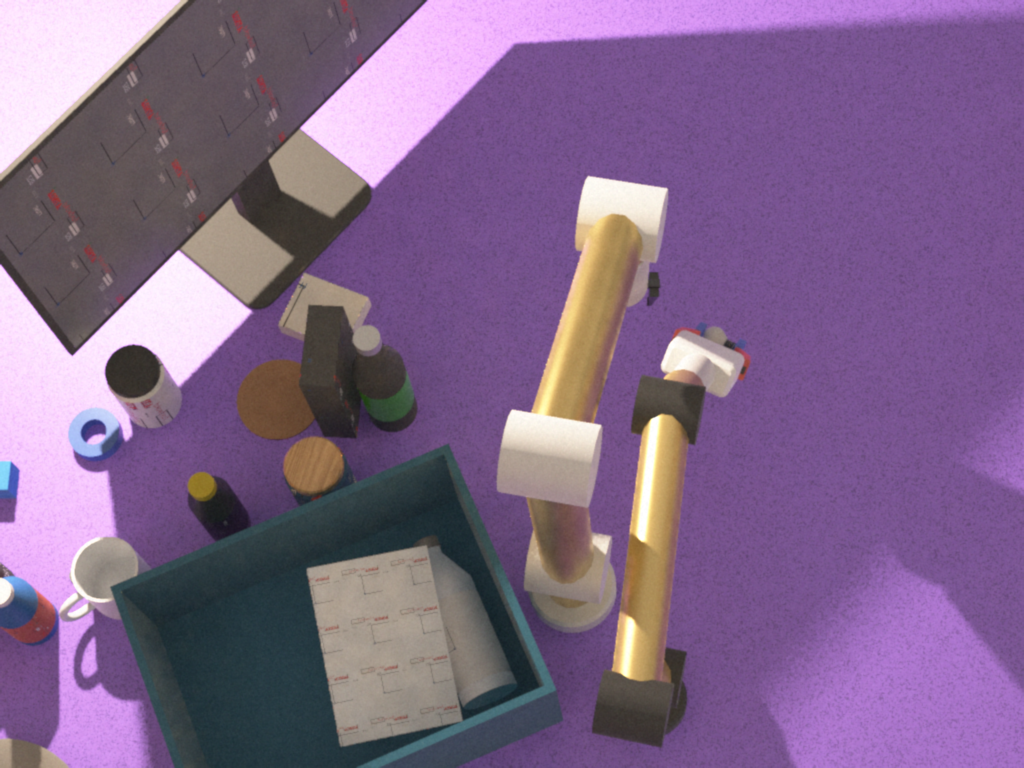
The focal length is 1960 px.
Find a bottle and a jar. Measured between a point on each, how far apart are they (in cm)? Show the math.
Bottle: at (383, 382), depth ≈ 221.7 cm
Jar: at (143, 386), depth ≈ 227.5 cm
Difference in the image plane ≈ 28.2 cm
Depth difference = 227.5 − 221.7 = 5.8 cm
Straight-line distance = √(difference in the image plane² + depth difference²) = √(28.2² + 5.8²) = 28.8 cm
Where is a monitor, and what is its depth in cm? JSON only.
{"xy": [192, 157], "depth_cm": 220.9}
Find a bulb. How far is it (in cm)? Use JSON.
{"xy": [718, 337], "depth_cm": 224.8}
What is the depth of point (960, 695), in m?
2.20
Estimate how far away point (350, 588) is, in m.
2.20
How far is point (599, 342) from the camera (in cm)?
187.8
